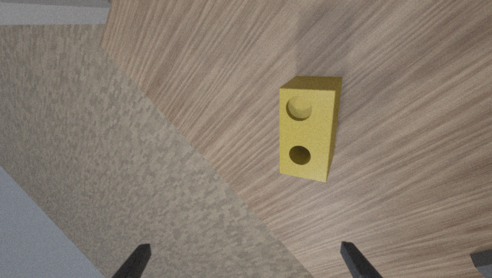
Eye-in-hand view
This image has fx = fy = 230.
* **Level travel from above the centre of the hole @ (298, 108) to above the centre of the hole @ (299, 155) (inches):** 2 inches
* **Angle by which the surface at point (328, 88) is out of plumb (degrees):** 2 degrees
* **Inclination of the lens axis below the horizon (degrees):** 54 degrees
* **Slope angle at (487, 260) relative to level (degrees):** 90 degrees
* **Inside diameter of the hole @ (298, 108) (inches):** 1 inch
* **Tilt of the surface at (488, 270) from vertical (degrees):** 90 degrees
